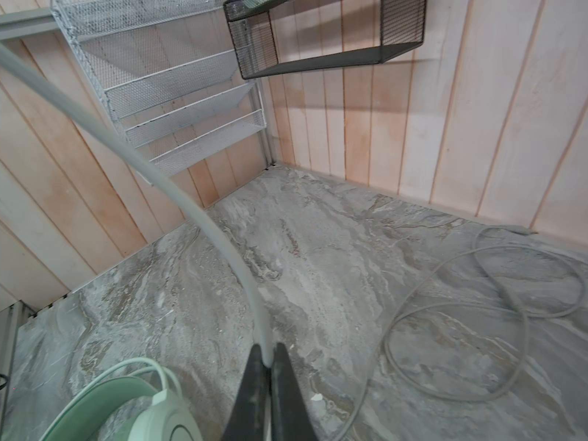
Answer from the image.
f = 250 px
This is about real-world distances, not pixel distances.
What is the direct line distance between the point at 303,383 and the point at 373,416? About 77 millimetres apart.
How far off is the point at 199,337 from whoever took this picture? It's about 361 millimetres away.
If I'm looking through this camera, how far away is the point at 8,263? Estimated at 458 millimetres.
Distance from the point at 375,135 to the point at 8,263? Just about 823 millimetres.
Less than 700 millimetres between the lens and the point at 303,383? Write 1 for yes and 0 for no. 1
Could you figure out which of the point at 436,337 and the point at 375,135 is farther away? The point at 375,135 is further away.
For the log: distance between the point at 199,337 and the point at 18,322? Just about 426 millimetres.
